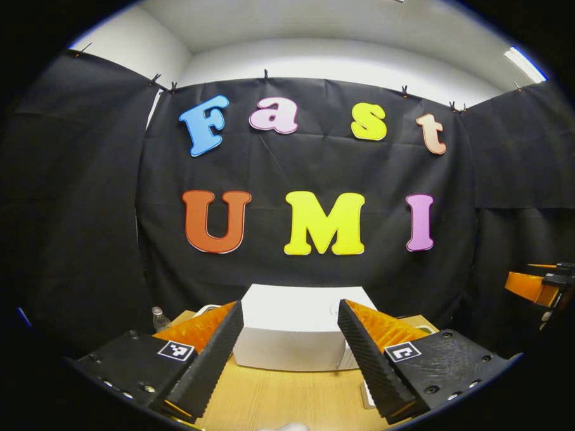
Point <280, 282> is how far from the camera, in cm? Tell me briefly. It's roughly 79.0 centimetres from the lens.
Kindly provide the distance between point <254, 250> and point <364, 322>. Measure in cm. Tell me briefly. About 71.2 centimetres.
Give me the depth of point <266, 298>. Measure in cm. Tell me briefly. 54.8 centimetres from the camera.
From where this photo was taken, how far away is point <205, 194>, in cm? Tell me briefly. 77.4 centimetres.
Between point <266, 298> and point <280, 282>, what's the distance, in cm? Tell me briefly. Close to 24.7 centimetres.
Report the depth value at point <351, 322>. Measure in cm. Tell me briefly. 10.6 centimetres from the camera.
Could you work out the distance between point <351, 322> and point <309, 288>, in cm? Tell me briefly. I'd say 55.4 centimetres.
